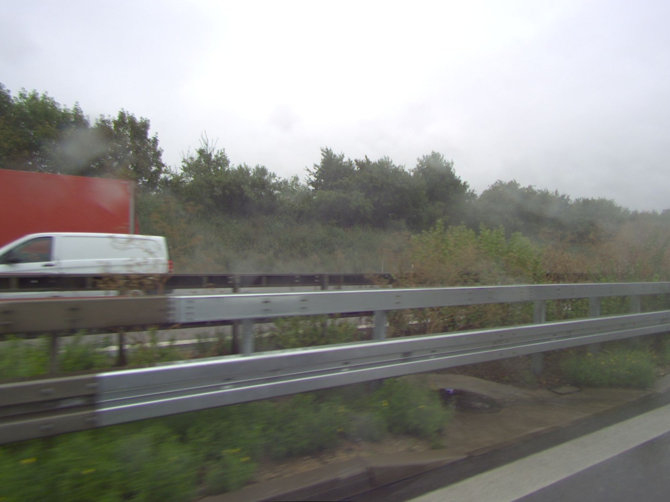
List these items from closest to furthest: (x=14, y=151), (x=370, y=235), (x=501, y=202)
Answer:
(x=14, y=151)
(x=370, y=235)
(x=501, y=202)

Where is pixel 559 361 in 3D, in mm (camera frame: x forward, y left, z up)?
(5457, -2865, -1364)

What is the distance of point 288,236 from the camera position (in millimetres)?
30335

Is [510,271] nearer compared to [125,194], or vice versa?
[510,271]

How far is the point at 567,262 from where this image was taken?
8466 millimetres

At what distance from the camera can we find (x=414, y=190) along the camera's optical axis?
39067mm

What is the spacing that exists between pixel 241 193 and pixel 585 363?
28259 mm

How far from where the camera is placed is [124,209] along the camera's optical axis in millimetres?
13647

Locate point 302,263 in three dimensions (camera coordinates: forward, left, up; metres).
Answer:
(28.26, 2.29, -0.85)

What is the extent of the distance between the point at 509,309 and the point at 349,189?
33292 millimetres

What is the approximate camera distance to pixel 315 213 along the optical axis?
3549 centimetres

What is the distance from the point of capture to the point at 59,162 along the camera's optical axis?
2549 centimetres

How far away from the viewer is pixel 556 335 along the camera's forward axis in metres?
5.11

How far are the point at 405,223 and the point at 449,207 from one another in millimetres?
5846

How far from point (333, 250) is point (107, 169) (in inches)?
653

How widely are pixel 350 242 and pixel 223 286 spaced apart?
91.6 feet

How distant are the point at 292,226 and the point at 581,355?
27888 mm

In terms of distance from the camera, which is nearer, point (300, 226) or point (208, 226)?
point (208, 226)

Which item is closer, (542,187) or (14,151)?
(14,151)

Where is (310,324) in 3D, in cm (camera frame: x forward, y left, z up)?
(431, 27, -75)

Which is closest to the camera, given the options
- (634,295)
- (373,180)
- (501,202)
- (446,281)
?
(446,281)

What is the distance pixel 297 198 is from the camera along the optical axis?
119 ft

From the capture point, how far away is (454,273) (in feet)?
18.9
